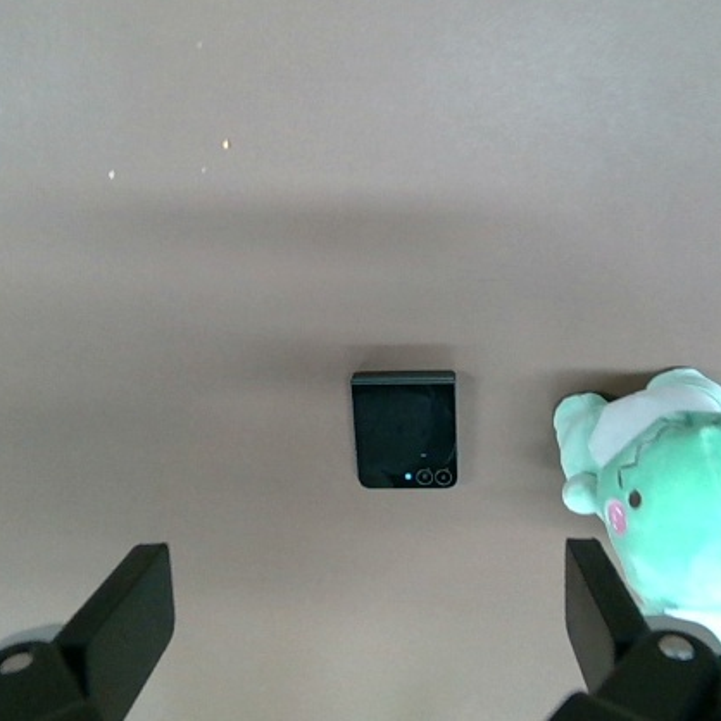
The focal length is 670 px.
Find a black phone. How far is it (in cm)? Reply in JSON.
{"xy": [402, 409], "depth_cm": 45.1}
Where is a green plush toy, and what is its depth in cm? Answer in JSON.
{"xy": [706, 497], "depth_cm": 28.4}
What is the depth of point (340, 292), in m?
0.451
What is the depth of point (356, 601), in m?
0.511
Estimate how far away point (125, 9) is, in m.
0.416
